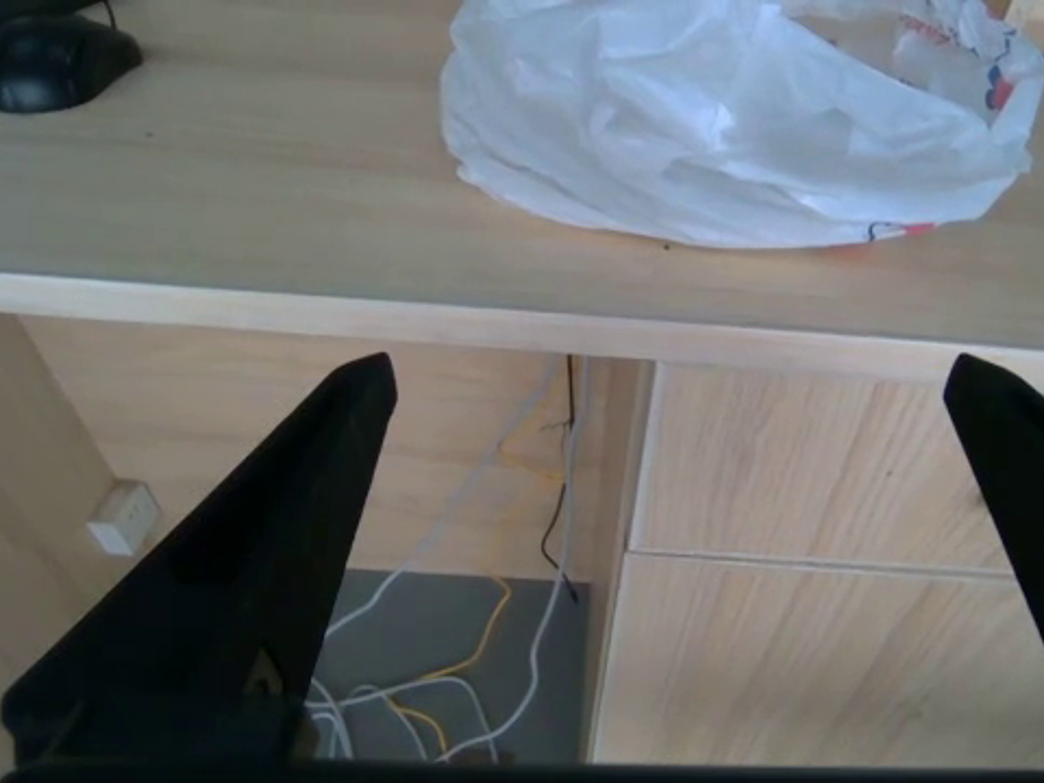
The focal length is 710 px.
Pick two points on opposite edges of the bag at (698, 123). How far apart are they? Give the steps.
Physical size ≈ 26.2 cm
Opposite edges: (444, 123), (1032, 123)
Apparent size = 1032 - 444 = 588 px
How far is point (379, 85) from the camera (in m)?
0.418
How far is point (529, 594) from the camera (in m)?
1.179
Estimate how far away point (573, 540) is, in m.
1.117
